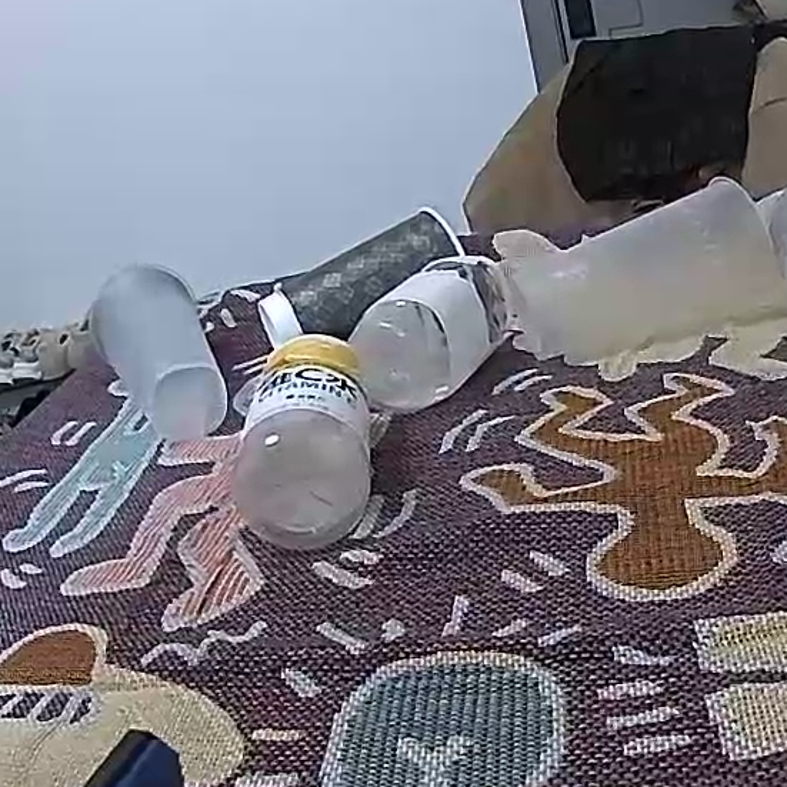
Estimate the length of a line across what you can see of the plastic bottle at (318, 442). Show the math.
Actual size ≈ 5.8 cm
Endpoints: (242, 442), (369, 442)
Size in the image = 369 - 242 = 127 px
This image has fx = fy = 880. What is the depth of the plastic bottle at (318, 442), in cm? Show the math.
Depth = focal length · actual size / size in the image = 880 · 5.8 / 127 = 40.2 cm
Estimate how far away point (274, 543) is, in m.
0.385
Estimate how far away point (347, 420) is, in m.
0.393
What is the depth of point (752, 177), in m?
0.993
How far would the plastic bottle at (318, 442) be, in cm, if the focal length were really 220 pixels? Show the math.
Depth = focal length · actual size / size in the image = 220 · 5.8 / 127 = 10.0 cm
